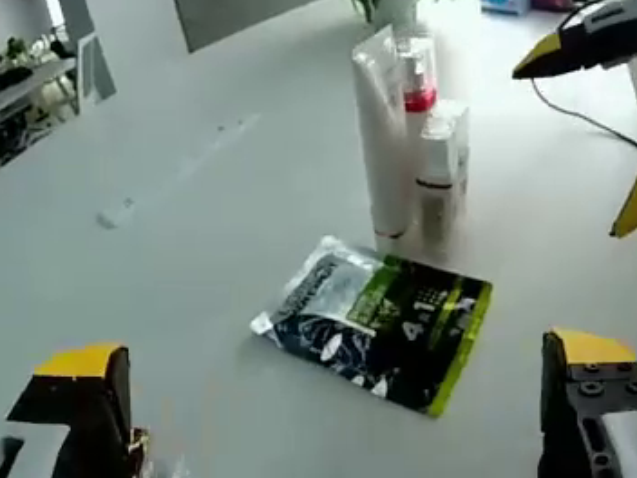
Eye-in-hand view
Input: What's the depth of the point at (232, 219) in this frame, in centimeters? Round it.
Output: 41
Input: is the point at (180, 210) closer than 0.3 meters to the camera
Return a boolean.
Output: False
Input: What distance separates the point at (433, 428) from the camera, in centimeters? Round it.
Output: 22
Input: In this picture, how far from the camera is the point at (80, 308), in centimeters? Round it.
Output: 35
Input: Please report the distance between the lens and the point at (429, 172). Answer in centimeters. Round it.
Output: 26
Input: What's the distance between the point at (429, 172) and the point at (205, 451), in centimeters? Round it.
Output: 25
